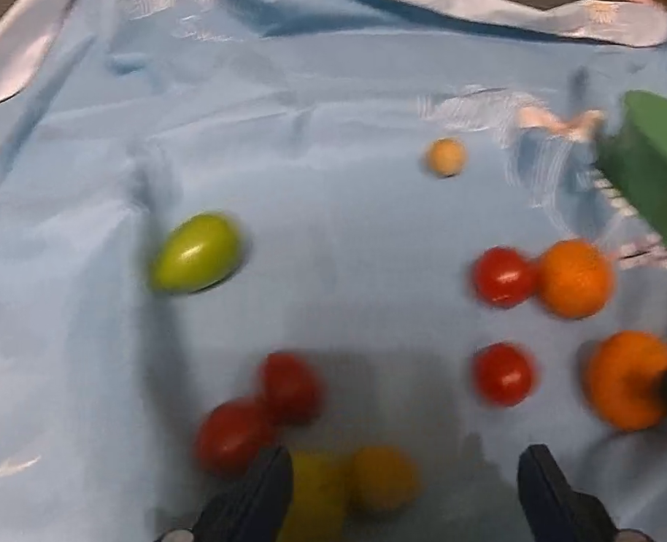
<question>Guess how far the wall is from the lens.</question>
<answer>Not visible</answer>
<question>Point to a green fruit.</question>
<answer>(195, 252)</answer>
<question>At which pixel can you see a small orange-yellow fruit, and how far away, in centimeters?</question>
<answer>(383, 480), 13.7 centimetres</answer>
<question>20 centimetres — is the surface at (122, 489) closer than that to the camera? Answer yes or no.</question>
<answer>Yes</answer>
